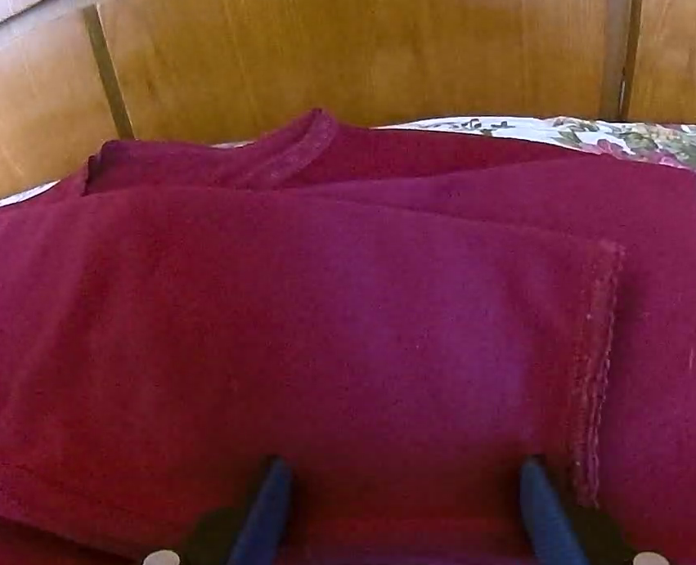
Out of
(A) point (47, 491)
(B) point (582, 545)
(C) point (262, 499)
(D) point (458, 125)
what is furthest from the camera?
(D) point (458, 125)

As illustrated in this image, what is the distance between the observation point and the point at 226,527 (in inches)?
3.16

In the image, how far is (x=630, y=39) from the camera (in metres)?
0.299

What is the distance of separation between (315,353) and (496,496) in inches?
2.25

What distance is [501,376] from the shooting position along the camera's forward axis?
11.8 cm

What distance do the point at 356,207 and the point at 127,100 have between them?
1.036 ft

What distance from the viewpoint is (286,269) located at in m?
0.145

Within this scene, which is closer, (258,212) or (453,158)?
(258,212)

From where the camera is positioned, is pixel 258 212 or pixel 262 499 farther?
pixel 258 212

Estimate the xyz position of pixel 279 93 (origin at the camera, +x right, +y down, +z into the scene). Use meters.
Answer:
(-0.054, -0.144, 0.365)

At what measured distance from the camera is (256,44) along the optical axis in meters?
0.341

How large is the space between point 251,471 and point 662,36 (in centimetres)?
38.7

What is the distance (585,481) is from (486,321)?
0.156 ft

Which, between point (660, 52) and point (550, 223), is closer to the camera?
point (550, 223)

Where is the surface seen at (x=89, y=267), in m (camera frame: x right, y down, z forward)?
(-0.092, -0.007, 0.162)

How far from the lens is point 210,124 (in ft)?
1.262

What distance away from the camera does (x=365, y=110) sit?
1.205 ft

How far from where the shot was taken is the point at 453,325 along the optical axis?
0.127m

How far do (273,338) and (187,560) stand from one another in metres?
0.070

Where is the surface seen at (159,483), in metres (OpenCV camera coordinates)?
(-0.049, 0.049, 0.113)

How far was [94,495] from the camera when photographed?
0.112 meters

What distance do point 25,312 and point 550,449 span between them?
17.6 centimetres

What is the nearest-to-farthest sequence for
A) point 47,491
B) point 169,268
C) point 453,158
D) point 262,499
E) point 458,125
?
point 262,499, point 47,491, point 169,268, point 453,158, point 458,125
